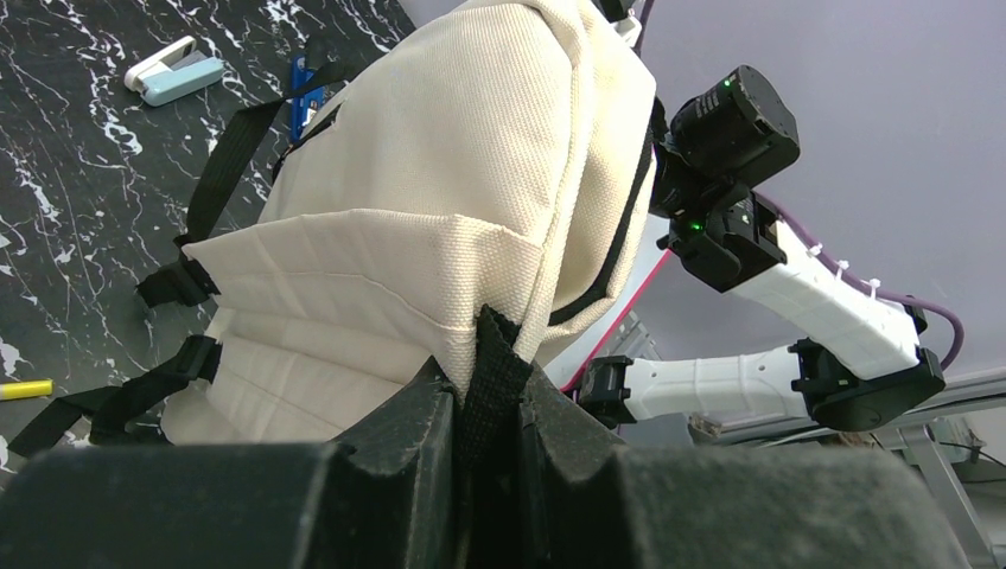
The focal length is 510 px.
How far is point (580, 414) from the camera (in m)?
0.090
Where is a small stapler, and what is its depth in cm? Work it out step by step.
Location: (176, 71)
Endpoints: (137, 91), (207, 56)
Size in the image = sqrt((207 - 137)^2 + (91 - 56)^2) = 78 px
Physical size ≈ 9.3 cm
Distance from the camera = focal length * physical size / size in the image = 510 * 9.3 / 78 = 60.8 cm
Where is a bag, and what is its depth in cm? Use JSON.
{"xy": [441, 242], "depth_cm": 11.8}
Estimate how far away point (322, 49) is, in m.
0.690
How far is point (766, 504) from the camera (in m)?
0.031
